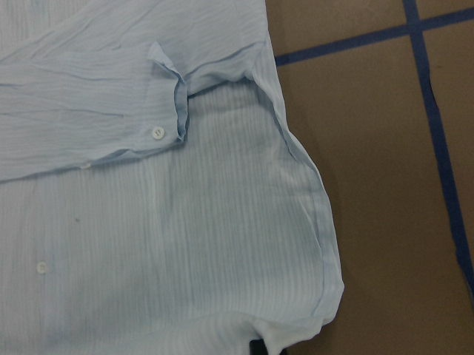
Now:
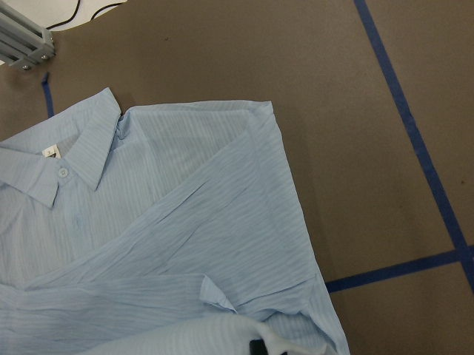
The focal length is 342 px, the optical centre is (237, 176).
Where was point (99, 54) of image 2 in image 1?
out of view
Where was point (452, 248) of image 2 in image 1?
[405, 21]
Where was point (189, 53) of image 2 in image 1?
out of view
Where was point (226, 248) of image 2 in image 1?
[181, 22]
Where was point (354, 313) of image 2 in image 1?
[297, 82]
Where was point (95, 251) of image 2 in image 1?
[51, 29]
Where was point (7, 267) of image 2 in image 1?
out of view
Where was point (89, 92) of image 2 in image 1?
out of view
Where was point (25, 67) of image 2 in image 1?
out of view
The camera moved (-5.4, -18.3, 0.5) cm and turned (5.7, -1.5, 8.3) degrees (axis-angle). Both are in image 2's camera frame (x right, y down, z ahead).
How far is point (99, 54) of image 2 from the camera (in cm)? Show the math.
Match in image 1: out of view, so can't triangulate
Depth by eye ≈ 44.7 cm
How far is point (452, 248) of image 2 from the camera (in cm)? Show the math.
Match in image 1: (405, 21)
Lens distortion: small
Corrected for the turn = (405, 21) rotated by (-5.7, 1.5, -8.3) degrees = (388, 37)
Parallax in y = 37 - 248 = -211 px
Pixels from centre = 37 - 176 = -139 px
Depth = (focal length × move down - pixels from centre × move ahead) / parallax = (342 × (-18.3) - (-139) × 0.5) / (-211) = (-6258.6 - (-69.5)) / (-211) = -6189.1 / (-211) = 29.3 cm
